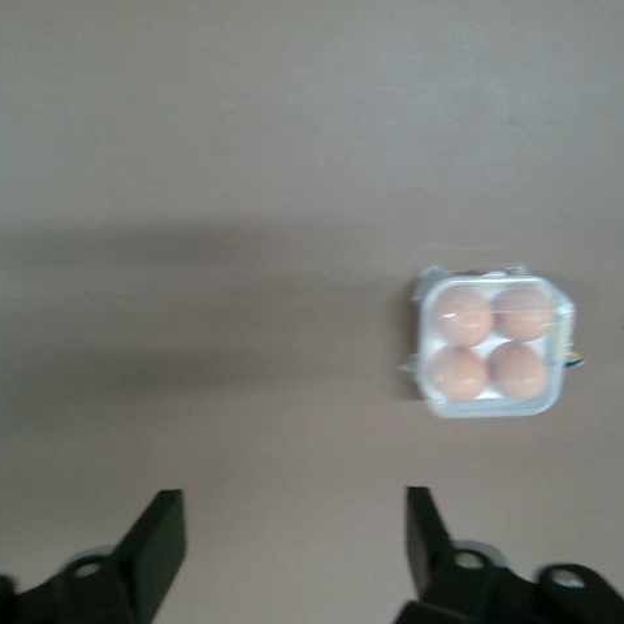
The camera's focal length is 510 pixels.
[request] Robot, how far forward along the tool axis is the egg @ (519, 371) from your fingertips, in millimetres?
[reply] 204 mm
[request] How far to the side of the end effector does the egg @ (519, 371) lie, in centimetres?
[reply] right: 15.0 cm
